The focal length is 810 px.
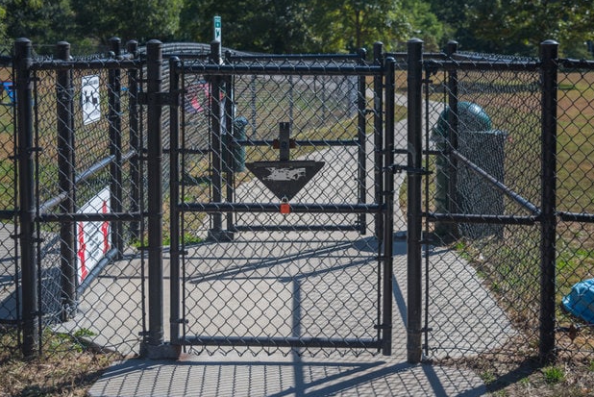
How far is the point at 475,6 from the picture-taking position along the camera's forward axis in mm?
62717

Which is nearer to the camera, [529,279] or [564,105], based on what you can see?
[529,279]

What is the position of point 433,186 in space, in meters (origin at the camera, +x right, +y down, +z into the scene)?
(1.82, -0.17, 10.78)

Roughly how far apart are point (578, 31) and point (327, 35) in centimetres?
1317

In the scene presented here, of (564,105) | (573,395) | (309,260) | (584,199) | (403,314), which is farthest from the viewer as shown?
(564,105)

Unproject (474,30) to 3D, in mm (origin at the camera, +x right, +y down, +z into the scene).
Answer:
(9364, -8882, 42433)

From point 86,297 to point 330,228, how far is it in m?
1.92

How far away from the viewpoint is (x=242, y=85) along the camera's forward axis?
39.6ft

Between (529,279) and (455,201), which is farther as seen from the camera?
(455,201)

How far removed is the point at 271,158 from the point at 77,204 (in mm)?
5518

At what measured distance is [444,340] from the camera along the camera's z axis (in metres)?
5.09

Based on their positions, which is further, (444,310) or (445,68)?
(444,310)

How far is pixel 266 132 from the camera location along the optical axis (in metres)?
11.6

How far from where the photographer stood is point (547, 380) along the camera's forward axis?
14.9ft

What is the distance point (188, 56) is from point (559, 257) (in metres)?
4.08

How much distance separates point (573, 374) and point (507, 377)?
39 cm

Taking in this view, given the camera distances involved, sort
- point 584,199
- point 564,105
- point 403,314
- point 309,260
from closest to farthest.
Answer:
point 403,314 → point 309,260 → point 584,199 → point 564,105

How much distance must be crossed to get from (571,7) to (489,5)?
7.45 metres

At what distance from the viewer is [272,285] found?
6355 mm

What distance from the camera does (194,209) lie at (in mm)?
4644

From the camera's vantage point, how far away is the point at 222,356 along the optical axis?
4848 millimetres

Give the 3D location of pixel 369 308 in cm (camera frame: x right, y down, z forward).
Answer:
(53, 80, 587)

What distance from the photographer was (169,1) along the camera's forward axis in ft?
156
